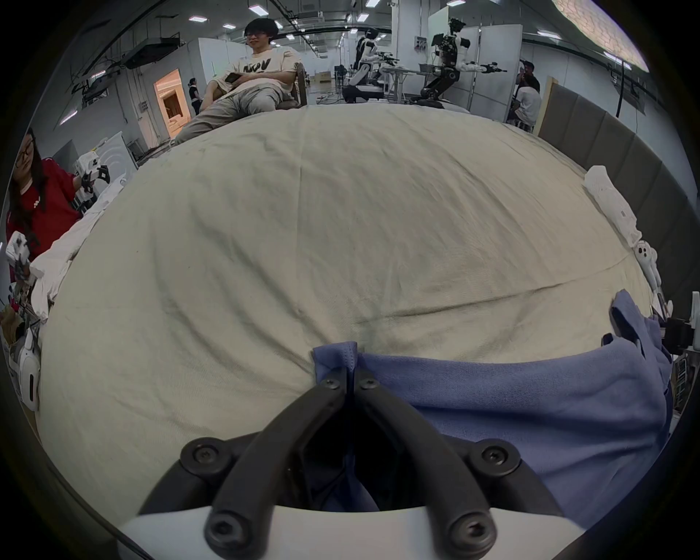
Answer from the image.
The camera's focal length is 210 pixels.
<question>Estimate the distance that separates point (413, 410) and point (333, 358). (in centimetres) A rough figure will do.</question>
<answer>Close to 5 centimeters.</answer>
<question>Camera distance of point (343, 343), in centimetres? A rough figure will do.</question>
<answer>Somewhere near 10 centimeters.</answer>
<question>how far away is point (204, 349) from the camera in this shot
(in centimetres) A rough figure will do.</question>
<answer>I'd say 10 centimeters.</answer>
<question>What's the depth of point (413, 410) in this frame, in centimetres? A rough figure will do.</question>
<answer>I'd estimate 7 centimeters.</answer>
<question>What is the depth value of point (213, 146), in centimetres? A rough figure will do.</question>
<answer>Depth: 34 centimeters.</answer>
